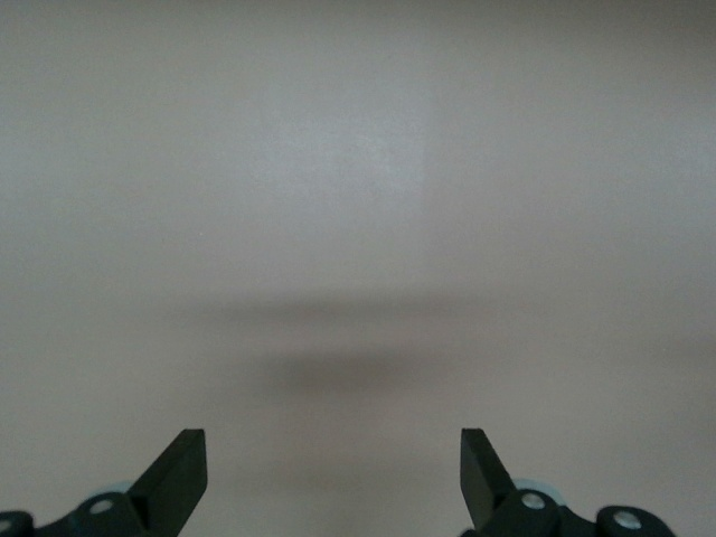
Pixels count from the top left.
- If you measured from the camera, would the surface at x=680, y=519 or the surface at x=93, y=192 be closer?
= surface at x=93, y=192
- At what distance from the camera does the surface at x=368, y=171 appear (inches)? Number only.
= 20.8
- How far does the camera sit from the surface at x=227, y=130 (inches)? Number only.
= 20.2
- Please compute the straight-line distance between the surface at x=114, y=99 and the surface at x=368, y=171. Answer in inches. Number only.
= 12.2
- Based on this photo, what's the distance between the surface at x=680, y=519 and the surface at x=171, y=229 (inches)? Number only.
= 30.9
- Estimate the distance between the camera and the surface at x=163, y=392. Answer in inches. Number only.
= 21.5
